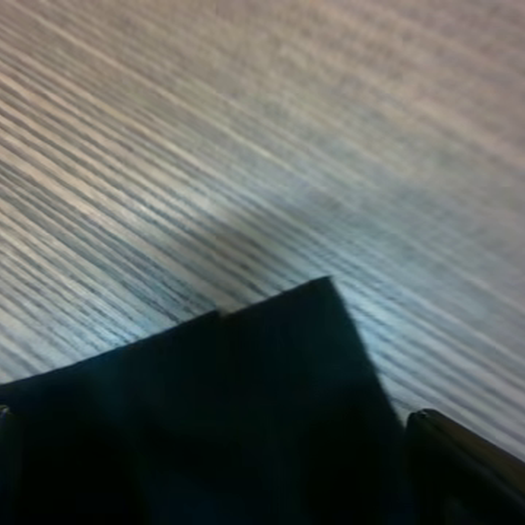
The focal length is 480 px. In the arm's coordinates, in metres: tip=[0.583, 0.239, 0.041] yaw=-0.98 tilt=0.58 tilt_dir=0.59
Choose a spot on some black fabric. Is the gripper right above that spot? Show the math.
Black fabric: at (223, 423)
Where the gripper would land: (211, 404)
Offset right in the picture ≈ 0.004 m
Offset up in the picture ≈ -0.005 m
Picture right, in the arm's axes = (cos(yaw), sin(yaw)) = (cos(-0.98), sin(-0.98)) = (0.557, -0.830)
Picture up, in the arm's axes = (-sin(yaw), cos(yaw)) = (0.830, 0.557)
Move = offset right × picture right + offset up × picture up = 0.004 × (0.557, -0.830) + (-0.005) × (0.830, 0.557) = (-0.002, -0.006) m
New position = tip + move = (0.583, 0.239) + (-0.002, -0.006) = (0.581, 0.233) m
Distance to move = √((-0.002)² + (-0.006)²) = 0.006 m
Lined up (within 0.02 m)? 0.006 < 0.02, so yes
